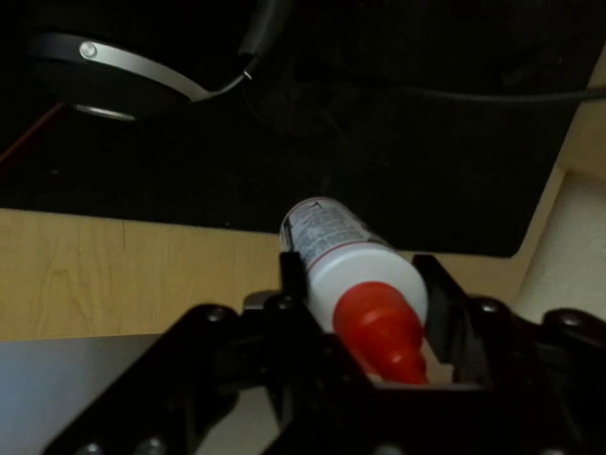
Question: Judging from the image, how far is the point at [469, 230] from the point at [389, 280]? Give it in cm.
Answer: 42.9 cm.

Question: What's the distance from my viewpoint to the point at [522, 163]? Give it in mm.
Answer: 527 mm.

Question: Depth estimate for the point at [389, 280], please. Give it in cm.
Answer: 15.1 cm.

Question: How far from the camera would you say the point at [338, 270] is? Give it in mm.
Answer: 151 mm.

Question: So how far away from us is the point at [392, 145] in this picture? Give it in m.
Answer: 0.458 m.

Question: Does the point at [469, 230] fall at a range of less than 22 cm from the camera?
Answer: No.

